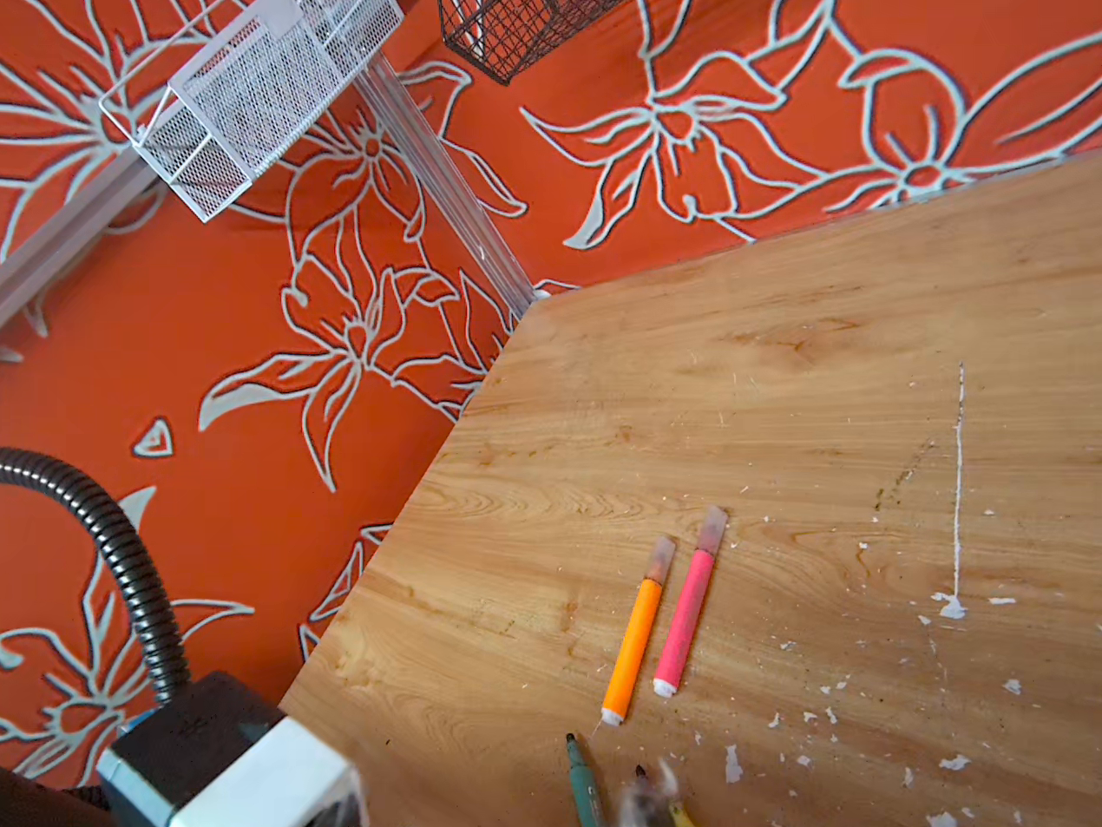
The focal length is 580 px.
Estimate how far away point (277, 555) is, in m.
0.687
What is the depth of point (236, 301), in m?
0.644
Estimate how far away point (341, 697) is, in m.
0.588
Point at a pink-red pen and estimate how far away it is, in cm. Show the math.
Pixel: (669, 674)
Edges: (663, 696), (717, 506)
Apparent span = √((717 − 663)² + (696 − 506)²) = 198 px
Actual span ≈ 13.7 cm
Depth = focal length × actual span / apparent span = 580 × 13.7 / 198 = 40.1 cm
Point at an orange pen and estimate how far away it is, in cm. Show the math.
Pixel: (640, 624)
Edges: (610, 723), (668, 536)
Apparent span = √((668 − 610)² + (723 − 536)²) = 196 px
Actual span ≈ 13.8 cm
Depth = focal length × actual span / apparent span = 580 × 13.8 / 196 = 40.8 cm
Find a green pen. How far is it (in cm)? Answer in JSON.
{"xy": [582, 779], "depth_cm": 36.7}
